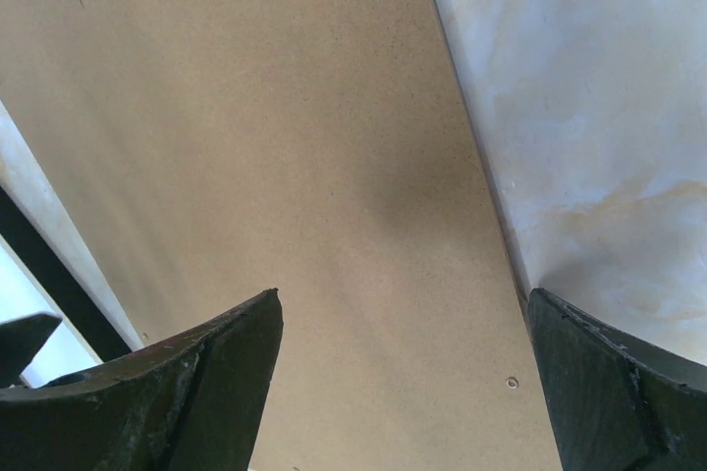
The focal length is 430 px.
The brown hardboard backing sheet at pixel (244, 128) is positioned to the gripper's left.
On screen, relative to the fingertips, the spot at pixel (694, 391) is lower.
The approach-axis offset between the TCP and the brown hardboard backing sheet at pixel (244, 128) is 7.6 cm.
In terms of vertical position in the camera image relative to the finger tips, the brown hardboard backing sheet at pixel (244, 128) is further up.
